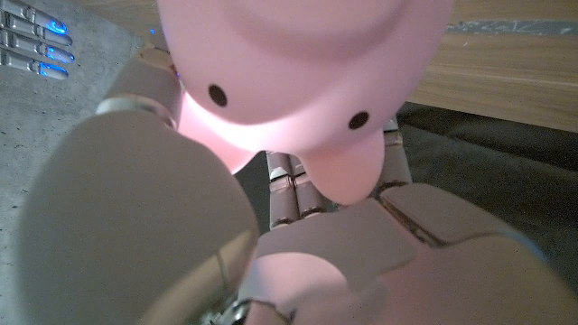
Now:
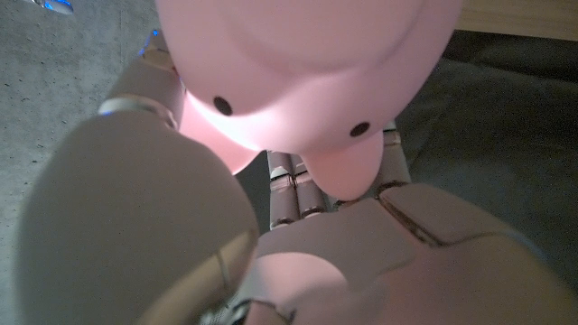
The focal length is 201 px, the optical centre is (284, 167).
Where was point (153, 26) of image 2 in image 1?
hidden
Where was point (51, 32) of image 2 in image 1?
[57, 86]
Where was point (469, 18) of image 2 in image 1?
[438, 100]
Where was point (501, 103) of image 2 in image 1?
[478, 175]
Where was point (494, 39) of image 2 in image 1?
[464, 117]
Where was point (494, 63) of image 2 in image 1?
[467, 138]
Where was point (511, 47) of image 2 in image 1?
[480, 125]
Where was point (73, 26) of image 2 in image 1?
[80, 81]
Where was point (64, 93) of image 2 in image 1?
[60, 140]
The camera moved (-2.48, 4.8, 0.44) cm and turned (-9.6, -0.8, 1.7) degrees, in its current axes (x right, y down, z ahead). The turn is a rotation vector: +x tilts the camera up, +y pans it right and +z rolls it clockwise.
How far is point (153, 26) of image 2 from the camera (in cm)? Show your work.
Same point in image 1: hidden, so can't triangulate
Depth ≈ 76.0 cm
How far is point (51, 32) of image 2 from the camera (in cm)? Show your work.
Same point in image 1: (57, 86)
Lens distortion: small, but non-square pixels can throw off triangulation
Depth ≈ 57.5 cm
